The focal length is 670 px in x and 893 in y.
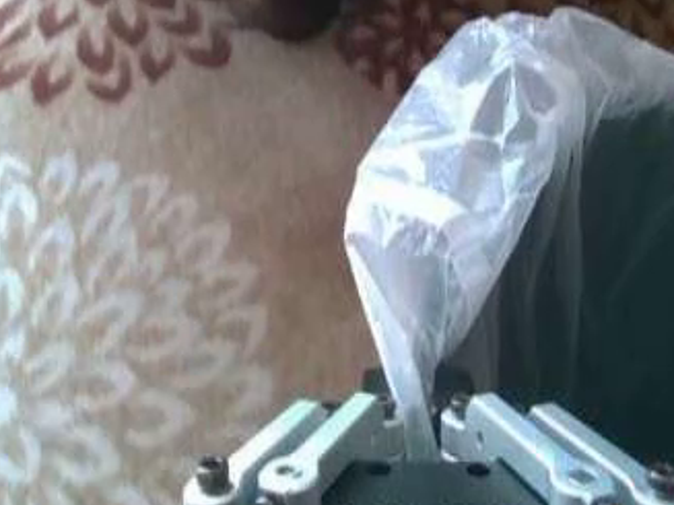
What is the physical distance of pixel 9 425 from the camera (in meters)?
0.538

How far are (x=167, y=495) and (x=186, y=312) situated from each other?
0.412 ft

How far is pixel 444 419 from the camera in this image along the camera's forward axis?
17.9 cm

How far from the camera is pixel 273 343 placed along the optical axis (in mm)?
587

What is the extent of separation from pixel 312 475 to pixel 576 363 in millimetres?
127

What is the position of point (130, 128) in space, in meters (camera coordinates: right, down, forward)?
(-0.216, -0.099, 0.710)

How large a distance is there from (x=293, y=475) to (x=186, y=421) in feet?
1.364

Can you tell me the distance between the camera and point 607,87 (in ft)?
0.737

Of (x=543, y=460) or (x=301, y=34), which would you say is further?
(x=301, y=34)

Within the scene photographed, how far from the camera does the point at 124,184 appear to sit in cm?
66.9

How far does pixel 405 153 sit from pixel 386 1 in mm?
693

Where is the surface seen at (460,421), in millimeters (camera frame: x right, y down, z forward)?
(32, 32, 175)

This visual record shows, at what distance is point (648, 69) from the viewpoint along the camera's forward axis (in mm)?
230

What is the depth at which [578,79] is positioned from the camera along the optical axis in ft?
0.726

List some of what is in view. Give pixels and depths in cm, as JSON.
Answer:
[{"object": "bag liner", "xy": [464, 190], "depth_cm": 19.7}]

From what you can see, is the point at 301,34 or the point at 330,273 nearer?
the point at 330,273

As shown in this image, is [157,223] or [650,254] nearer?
[650,254]

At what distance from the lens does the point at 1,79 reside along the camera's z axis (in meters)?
0.736
